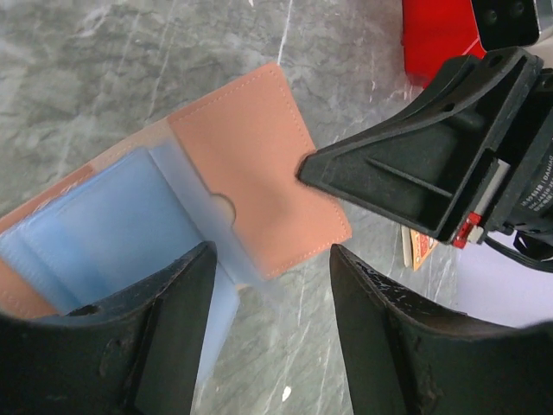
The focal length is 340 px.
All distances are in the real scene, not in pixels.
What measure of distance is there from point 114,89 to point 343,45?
212mm

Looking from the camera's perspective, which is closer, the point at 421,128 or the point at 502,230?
the point at 421,128

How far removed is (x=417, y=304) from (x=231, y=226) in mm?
110

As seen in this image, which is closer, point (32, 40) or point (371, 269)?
point (371, 269)

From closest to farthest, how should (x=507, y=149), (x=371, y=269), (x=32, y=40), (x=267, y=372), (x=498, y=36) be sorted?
(x=371, y=269)
(x=32, y=40)
(x=507, y=149)
(x=498, y=36)
(x=267, y=372)

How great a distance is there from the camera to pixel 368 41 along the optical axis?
12.85 inches

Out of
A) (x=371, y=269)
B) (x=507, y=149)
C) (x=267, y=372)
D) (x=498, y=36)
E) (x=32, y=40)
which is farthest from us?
(x=267, y=372)

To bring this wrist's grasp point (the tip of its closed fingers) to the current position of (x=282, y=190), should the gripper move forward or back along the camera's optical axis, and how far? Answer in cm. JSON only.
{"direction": "forward", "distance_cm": 2.6}

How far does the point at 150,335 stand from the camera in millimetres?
76

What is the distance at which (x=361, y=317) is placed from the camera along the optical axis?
9.6 centimetres

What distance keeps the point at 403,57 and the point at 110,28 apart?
0.333 m

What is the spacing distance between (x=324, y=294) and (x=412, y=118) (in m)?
0.163

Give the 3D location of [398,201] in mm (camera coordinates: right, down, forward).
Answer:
(66, -4, 181)

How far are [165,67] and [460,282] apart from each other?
61.1 centimetres

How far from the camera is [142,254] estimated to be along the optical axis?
0.481ft

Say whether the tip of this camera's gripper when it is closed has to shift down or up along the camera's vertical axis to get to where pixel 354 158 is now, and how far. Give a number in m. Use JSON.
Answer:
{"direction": "up", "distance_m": 0.045}

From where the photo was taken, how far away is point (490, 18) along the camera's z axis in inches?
7.74

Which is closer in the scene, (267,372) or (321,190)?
(321,190)

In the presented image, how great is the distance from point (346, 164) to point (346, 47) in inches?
6.88

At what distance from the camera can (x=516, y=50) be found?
0.157 m

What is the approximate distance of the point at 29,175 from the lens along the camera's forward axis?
0.134 metres

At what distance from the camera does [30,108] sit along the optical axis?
133 millimetres

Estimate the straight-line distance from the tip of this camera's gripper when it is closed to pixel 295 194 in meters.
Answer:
0.040

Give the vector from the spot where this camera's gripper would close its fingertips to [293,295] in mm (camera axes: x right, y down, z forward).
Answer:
(12, 45, 104)

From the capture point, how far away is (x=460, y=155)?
0.172 meters

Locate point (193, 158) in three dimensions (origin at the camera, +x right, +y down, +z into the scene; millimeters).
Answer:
(-39, -24, 160)

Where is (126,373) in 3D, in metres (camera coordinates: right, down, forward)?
(-0.029, 0.031, 0.065)
